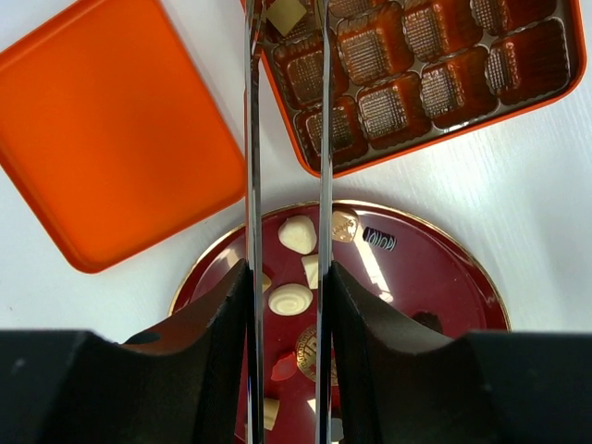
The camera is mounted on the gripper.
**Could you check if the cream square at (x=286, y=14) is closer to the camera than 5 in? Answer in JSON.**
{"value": false}

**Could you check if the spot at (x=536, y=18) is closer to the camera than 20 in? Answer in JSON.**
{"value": true}

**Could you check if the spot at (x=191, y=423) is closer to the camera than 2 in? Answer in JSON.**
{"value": false}

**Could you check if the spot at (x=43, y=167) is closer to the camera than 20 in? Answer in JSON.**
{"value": true}

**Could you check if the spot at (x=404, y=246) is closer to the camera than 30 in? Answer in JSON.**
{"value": true}

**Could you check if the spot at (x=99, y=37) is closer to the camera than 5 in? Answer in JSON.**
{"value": false}

